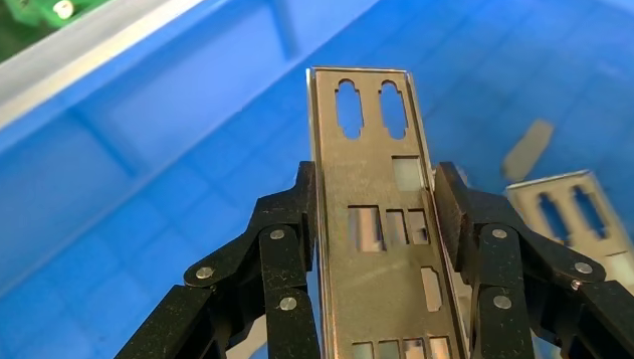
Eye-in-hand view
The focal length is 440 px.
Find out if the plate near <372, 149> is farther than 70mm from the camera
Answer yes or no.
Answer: yes
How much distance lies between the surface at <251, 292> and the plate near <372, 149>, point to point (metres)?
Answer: approx. 0.078m
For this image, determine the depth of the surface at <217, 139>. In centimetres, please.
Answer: approx. 26.0cm
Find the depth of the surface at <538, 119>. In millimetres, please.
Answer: approx. 238mm
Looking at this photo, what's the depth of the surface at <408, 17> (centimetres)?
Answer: approx. 29.3cm
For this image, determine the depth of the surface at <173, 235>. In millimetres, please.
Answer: approx. 231mm
